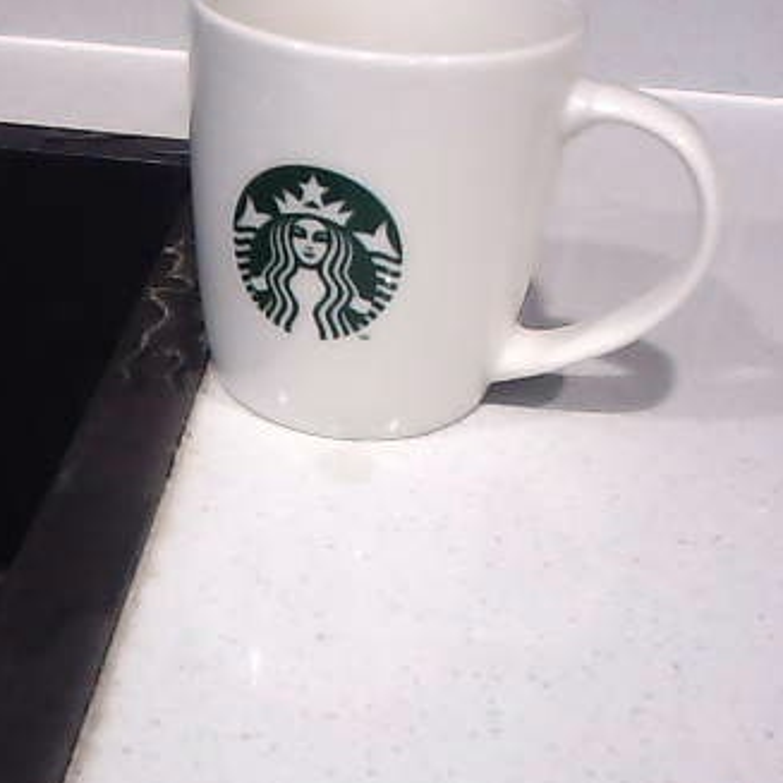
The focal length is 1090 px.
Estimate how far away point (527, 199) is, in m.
0.239
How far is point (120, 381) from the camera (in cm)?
27.6
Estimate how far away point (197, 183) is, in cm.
25.5
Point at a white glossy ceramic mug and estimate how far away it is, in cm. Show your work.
Location: (377, 197)
Edge pixels: (192, 198), (719, 198)
Size in pixels = 719 - 192 = 527 px
Actual size: about 11.5 cm
Distance = focal length * actual size / size in pixels = 1090 * 11.5 / 527 = 23.8 cm
